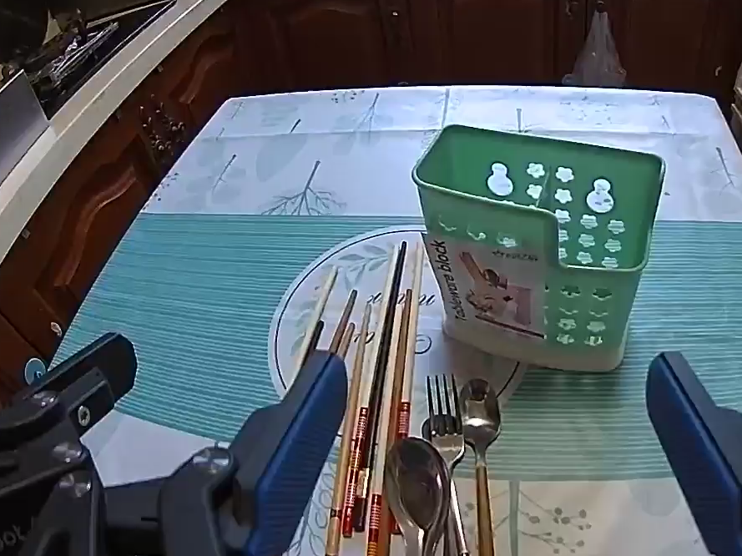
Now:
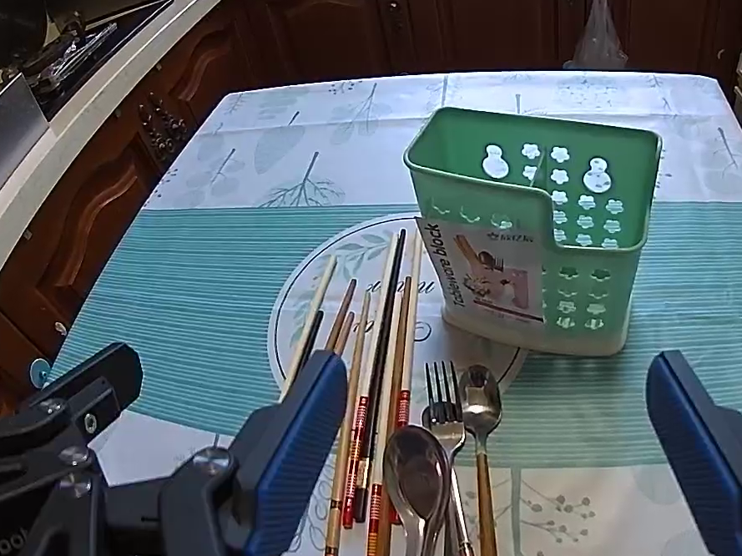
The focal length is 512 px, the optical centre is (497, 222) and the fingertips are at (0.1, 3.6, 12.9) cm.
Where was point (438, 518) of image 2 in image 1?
[437, 528]
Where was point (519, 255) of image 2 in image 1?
[523, 273]
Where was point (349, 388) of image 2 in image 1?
[349, 397]
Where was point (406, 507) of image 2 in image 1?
[405, 518]
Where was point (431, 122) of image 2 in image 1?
[438, 139]
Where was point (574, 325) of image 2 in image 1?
[574, 341]
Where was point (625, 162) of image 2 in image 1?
[628, 184]
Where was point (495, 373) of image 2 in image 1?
[495, 387]
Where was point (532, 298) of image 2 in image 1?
[533, 314]
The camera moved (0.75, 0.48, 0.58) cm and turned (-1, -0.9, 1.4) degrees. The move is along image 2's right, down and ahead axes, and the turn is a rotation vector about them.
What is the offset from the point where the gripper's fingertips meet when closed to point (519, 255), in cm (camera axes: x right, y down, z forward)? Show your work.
Match in image 1: (523, 273)
Lens distortion: small
Without the rotation = (523, 273) rotated by (1, 0.9, -1.4) degrees = (532, 263)
Parallax in x = 532 - 519 = 13 px
Pixels from centre = 532 - 497 = 35 px
Depth = (focal length * move right - pixels from centre * move ahead) / parallax = (512 * 0.75 - 35 * 0.58) / 13 = (384 - 20.3) / 13 = 363.7 / 13 = 28.0 cm
Right of the camera = (x - centre x) * depth / focal length = (519 - 497) * 28.0 / 512 = 1.2 cm
Down from the camera = (y - centre y) * depth / focal length = (255 - 222) * 28.0 / 512 = 1.8 cm
Offset = (right, down, depth) - fingertips = (1.2, 1.8, 28.0) - (0.1, 3.6, 12.9) = (1.1, -1.8, 15.1) cm
Would the fingertips close on that exact spot? no
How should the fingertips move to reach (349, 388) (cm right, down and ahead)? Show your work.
Match in image 1: (349, 397)
Lens distortion: noticeable, but triangulation still works here
Without the rotation = (349, 397) rotated by (1, 0.9, -1.4) degrees = (363, 390)
Parallax in x = 363 - 349 = 14 px
Pixels from centre = 363 - 497 = -134 px
Depth = (focal length * move right - pixels from centre * move ahead) / parallax = (512 * 0.75 - (-134) * 0.58) / 14 = (384 - (-77.72)) / 14 = 461.72 / 14 = 33.0 cm
Right of the camera ≈ -10.2 cm
Down from the camera ≈ 11.5 cm
Offset = (right, down, depth) - fingertips = (-10.2, 11.5, 33.0) - (0.1, 3.6, 12.9) = (-10.3, 7.9, 20.1) cm
Would the fingertips close on that exact spot? no
